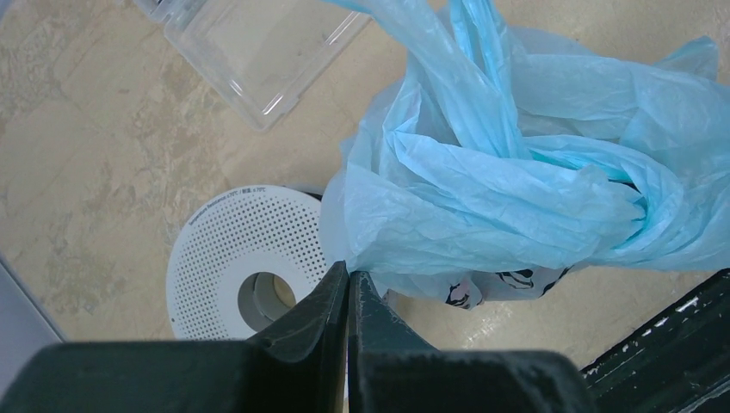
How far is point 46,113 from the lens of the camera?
431mm

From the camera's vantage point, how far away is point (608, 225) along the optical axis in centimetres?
11.8

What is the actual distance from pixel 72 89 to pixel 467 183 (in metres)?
0.495

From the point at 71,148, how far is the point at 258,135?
24.6 cm

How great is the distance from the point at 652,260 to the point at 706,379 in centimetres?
23.9

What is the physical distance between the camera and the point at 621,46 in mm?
287

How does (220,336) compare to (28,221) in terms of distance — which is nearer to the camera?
(220,336)

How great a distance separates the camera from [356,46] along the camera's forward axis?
0.337 meters

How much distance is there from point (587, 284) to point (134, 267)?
46.4cm

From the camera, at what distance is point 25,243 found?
1.498 feet

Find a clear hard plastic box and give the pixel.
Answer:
[258,52]

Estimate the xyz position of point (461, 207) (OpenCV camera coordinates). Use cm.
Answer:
(3.0, -0.1, 12.2)

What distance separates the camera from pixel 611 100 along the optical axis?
14.9 centimetres

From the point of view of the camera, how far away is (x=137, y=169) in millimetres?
406

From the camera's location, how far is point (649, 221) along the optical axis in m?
0.134

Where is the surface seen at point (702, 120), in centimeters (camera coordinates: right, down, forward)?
(12.5, -3.4, 13.8)

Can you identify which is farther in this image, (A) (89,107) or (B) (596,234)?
(A) (89,107)

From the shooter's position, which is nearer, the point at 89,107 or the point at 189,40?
the point at 189,40
